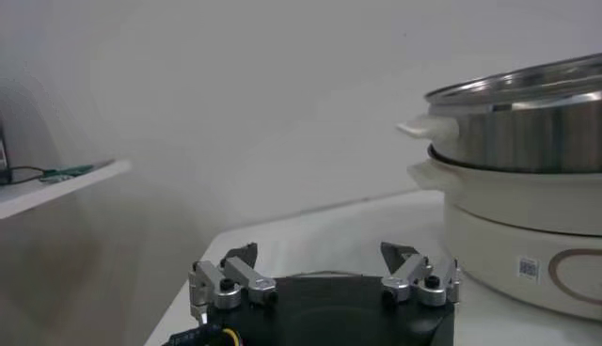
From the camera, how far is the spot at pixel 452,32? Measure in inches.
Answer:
23.7 in.
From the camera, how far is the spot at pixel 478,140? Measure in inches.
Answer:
11.9 in.
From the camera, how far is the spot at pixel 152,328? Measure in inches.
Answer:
30.8 in.
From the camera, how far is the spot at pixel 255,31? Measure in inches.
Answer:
24.0 in.
